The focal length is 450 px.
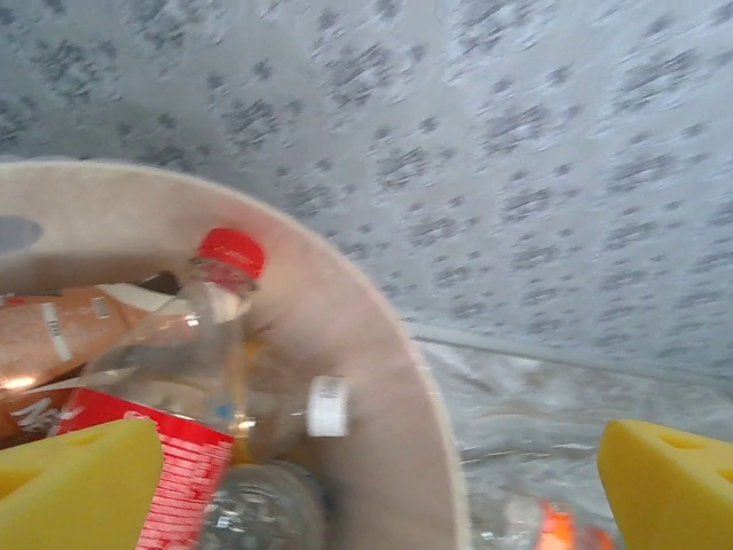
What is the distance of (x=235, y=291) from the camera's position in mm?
206

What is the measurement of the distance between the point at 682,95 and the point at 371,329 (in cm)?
26.0

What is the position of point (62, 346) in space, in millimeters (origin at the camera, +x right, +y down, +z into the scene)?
(-127, 29, 182)

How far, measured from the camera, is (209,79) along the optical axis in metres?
0.287

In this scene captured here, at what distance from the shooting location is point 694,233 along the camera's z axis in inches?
16.27

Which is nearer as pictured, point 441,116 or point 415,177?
point 441,116

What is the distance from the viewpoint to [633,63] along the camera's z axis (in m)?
0.270

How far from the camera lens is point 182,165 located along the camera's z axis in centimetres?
35.3

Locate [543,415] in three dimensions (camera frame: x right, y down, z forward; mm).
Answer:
(217, 176, 565)

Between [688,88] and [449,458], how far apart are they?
28.0cm

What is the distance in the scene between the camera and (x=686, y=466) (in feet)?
0.224

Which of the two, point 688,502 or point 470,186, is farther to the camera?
point 470,186

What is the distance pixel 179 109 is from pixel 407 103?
156mm

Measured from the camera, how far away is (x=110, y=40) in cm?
26.6

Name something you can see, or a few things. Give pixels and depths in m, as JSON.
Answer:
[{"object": "red-capped bottle", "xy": [229, 254], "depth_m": 0.200}]

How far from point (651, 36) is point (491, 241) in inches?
8.26

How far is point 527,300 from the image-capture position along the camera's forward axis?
1.742 feet

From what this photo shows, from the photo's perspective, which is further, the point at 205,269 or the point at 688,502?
the point at 205,269
